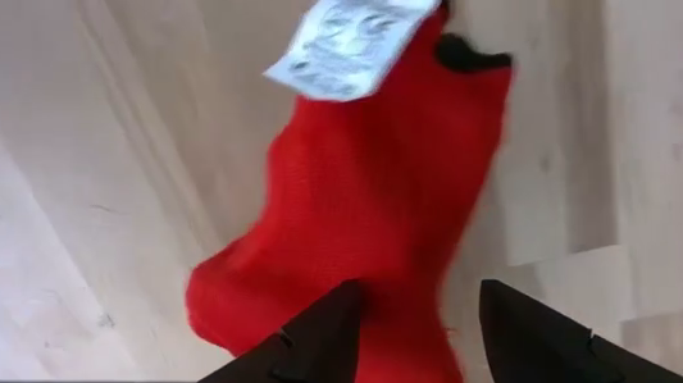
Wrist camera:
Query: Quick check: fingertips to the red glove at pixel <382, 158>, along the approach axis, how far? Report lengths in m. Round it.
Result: Approx. 0.02 m.
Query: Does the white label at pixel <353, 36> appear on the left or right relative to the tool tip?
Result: Left, no doubt.
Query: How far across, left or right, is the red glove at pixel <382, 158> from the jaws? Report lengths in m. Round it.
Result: Best guess: 0.01 m left.
